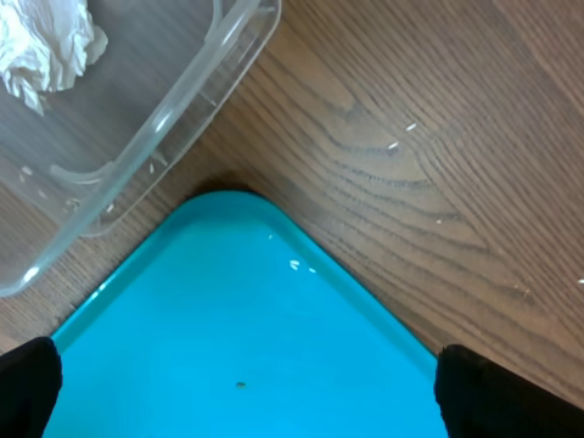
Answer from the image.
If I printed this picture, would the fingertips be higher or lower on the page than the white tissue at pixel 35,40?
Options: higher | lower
lower
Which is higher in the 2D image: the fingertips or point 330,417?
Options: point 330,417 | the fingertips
the fingertips
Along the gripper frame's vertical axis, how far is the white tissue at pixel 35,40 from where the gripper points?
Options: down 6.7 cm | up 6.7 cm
up 6.7 cm
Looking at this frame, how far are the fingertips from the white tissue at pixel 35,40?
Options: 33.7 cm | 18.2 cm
18.2 cm
